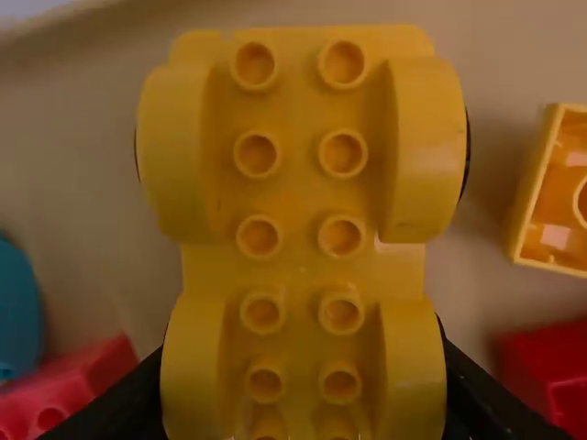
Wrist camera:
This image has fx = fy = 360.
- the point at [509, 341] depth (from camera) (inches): 3.8
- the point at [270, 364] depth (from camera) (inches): 2.8
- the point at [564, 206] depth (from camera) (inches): 2.8
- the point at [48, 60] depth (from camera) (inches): 3.6
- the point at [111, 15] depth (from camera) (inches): 3.5
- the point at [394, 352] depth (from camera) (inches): 2.5
